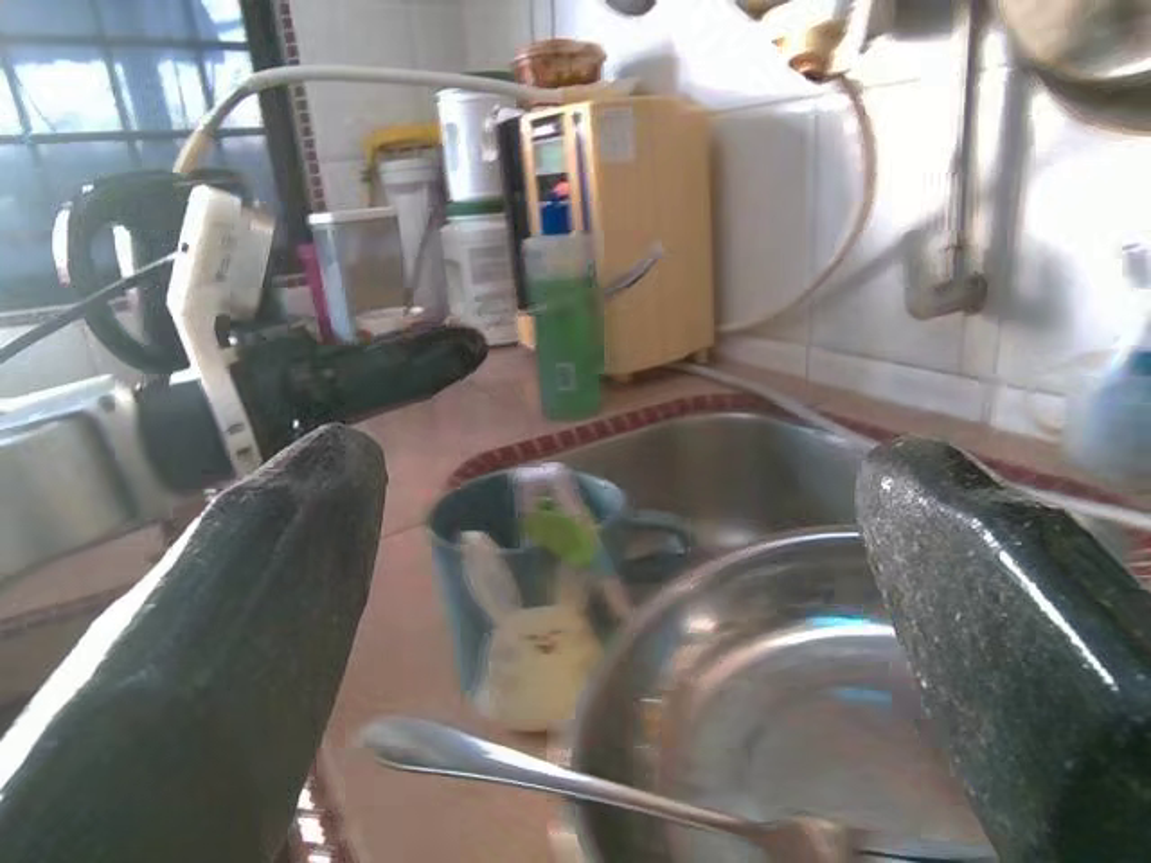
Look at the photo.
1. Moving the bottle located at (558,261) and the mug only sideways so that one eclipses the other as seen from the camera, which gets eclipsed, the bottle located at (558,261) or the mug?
the bottle
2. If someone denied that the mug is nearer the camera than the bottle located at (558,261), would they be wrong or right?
wrong
